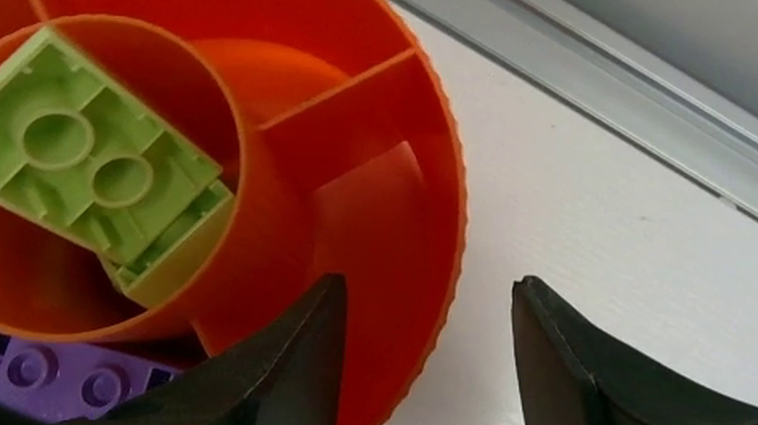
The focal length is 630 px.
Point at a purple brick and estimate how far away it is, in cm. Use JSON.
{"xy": [12, 369], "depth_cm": 13.7}
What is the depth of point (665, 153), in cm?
25.9
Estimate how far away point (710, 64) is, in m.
0.275
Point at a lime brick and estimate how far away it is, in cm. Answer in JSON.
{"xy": [76, 165], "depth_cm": 12.2}
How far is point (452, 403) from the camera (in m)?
0.225
